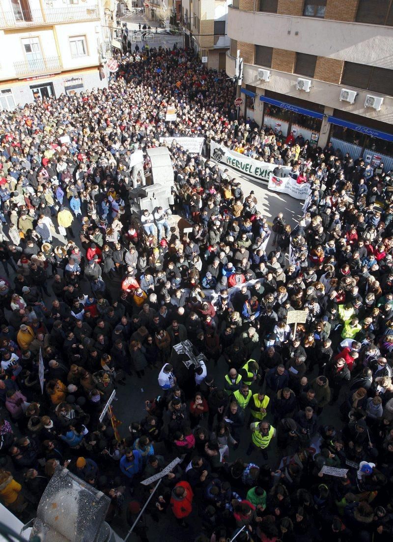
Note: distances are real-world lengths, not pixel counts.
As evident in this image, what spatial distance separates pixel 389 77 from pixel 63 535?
1824 cm

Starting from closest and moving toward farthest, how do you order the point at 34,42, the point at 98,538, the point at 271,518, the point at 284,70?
1. the point at 98,538
2. the point at 271,518
3. the point at 284,70
4. the point at 34,42

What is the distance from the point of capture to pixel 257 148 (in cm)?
1759

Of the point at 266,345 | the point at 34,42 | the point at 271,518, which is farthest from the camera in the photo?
the point at 34,42

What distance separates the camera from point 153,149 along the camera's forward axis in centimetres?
1291

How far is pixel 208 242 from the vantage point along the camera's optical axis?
1059 centimetres

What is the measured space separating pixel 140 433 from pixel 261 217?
7.60m

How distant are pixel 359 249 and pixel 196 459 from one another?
6891mm

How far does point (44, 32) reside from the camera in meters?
27.0

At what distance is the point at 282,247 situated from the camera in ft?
37.3

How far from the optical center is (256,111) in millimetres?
22453

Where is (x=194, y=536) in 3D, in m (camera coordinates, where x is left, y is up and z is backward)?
(0.03, -4.36, -5.78)

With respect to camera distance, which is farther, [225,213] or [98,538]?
[225,213]

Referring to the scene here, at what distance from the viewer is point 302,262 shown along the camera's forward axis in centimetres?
928

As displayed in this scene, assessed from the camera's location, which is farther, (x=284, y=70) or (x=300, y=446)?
(x=284, y=70)

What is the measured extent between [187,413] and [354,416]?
3.01 metres

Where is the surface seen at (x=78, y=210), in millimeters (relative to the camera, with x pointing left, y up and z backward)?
(4442, 2290, -13203)

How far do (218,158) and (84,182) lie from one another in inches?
265

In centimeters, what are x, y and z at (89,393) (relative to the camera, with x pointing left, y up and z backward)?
(202, -231, -661)

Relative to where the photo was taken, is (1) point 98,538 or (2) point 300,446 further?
(2) point 300,446

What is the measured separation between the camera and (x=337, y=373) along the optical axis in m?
6.86

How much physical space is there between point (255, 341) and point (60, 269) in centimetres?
677

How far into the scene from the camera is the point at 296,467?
5246mm
